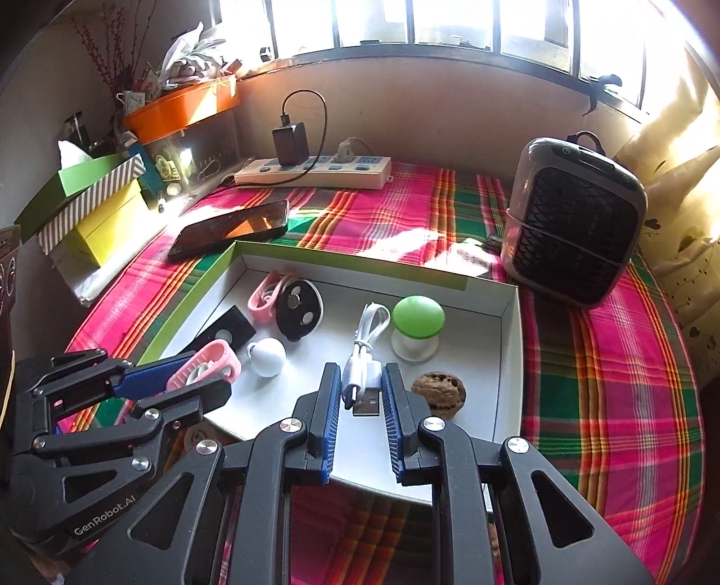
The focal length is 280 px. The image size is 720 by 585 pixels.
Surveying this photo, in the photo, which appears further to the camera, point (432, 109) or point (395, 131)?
point (395, 131)

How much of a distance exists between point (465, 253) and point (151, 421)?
0.269 meters

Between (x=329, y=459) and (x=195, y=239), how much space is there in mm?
317

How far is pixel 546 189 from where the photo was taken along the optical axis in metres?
0.152

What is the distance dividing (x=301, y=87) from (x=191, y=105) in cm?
21.2

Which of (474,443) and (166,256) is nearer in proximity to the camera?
(474,443)

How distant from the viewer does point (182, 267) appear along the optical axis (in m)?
0.274

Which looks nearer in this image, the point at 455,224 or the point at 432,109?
the point at 455,224

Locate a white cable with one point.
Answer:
(366, 355)

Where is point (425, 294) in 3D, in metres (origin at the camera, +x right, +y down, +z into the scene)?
(0.051, -0.006, 0.204)

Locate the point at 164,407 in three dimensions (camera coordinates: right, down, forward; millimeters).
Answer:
(-87, 48, 96)

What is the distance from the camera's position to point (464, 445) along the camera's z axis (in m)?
0.067

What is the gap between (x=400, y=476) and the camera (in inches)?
2.58

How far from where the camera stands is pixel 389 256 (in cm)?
25.3

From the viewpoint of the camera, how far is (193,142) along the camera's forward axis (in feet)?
1.329

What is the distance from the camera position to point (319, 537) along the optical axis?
0.358ft

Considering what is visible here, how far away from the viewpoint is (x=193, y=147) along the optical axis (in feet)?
1.351

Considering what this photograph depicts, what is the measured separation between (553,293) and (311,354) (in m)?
0.204
